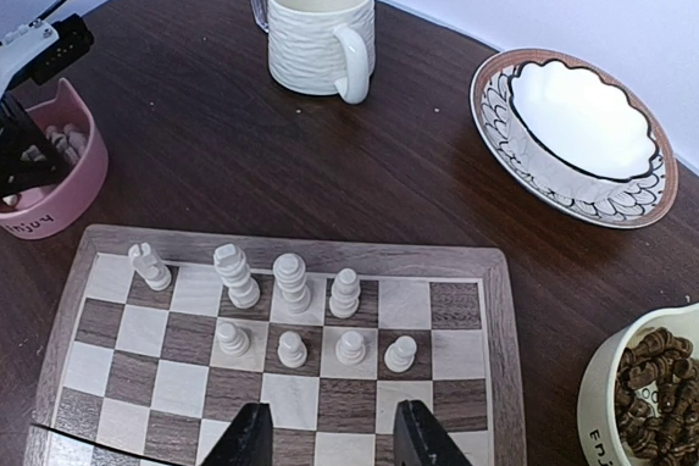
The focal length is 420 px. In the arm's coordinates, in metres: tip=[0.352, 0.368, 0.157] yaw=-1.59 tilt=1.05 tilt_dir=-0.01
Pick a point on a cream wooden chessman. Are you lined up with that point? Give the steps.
Cream wooden chessman: pixel (148, 265)
Going straight down, the gripper lands at: (336, 444)
Gap right in the picture ≈ -0.104 m
Gap up in the picture ≈ 0.089 m
Picture right, in the arm's axes = (cos(yaw), sin(yaw)) = (cos(-1.59), sin(-1.59)) = (-0.019, -1.000)
Picture up, in the arm's axes = (-sin(yaw), cos(yaw)) = (1.000, -0.019)
Move = gap right × picture right + gap up × picture up = -0.104 × (-0.019, -1.000) + 0.089 × (1.000, -0.019) = (0.091, 0.102) m
New position = tip + move = (0.352, 0.368) + (0.091, 0.102) = (0.443, 0.470) m
Distance to move = √(0.091² + 0.102²) = 0.137 m
Lined up (within 0.02 m)? 0.137 ≥ 0.02, so no
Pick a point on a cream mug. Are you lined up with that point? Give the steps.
Cream mug: pixel (309, 1)
Going straight down, the gripper lands at: (336, 444)
Gap right in the picture ≈ -0.018 m
Gap up in the picture ≈ 0.352 m
Picture right, in the arm's axes = (cos(yaw), sin(yaw)) = (cos(-1.59), sin(-1.59)) = (-0.019, -1.000)
Picture up, in the arm's axes = (-sin(yaw), cos(yaw)) = (1.000, -0.019)
Move = gap right × picture right + gap up × picture up = -0.018 × (-0.019, -1.000) + 0.352 × (1.000, -0.019) = (0.352, 0.011) m
New position = tip + move = (0.352, 0.368) + (0.352, 0.011) = (0.704, 0.379) m
Distance to move = √(0.352² + 0.011²) = 0.352 m
Lined up (within 0.02 m)? 0.352 ≥ 0.02, so no
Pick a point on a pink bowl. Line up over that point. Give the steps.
Pink bowl: pixel (48, 209)
Going straight down, the gripper lands at: (336, 444)
Gap right in the picture ≈ -0.213 m
Gap up in the picture ≈ 0.141 m
Picture right, in the arm's axes = (cos(yaw), sin(yaw)) = (cos(-1.59), sin(-1.59)) = (-0.019, -1.000)
Picture up, in the arm's axes = (-sin(yaw), cos(yaw)) = (1.000, -0.019)
Move = gap right × picture right + gap up × picture up = -0.213 × (-0.019, -1.000) + 0.141 × (1.000, -0.019) = (0.145, 0.210) m
New position = tip + move = (0.352, 0.368) + (0.145, 0.210) = (0.497, 0.578) m
Distance to move = √(0.145² + 0.210²) = 0.255 m
Lined up already (within 0.02 m)? 0.255 ≥ 0.02, so no
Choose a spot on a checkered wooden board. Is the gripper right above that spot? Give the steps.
Checkered wooden board: pixel (145, 383)
Going straight down, the gripper lands at: (336, 444)
Gap right in the picture ≈ -0.107 m
Gap up in the picture ≈ 0.027 m
Picture right, in the arm's axes = (cos(yaw), sin(yaw)) = (cos(-1.59), sin(-1.59)) = (-0.019, -1.000)
Picture up, in the arm's axes = (-sin(yaw), cos(yaw)) = (1.000, -0.019)
Move = gap right × picture right + gap up × picture up = -0.107 × (-0.019, -1.000) + 0.027 × (1.000, -0.019) = (0.029, 0.106) m
New position = tip + move = (0.352, 0.368) + (0.029, 0.106) = (0.381, 0.474) m
Distance to move = √(0.029² + 0.106²) = 0.110 m
Lined up (within 0.02 m)? 0.110 ≥ 0.02, so no
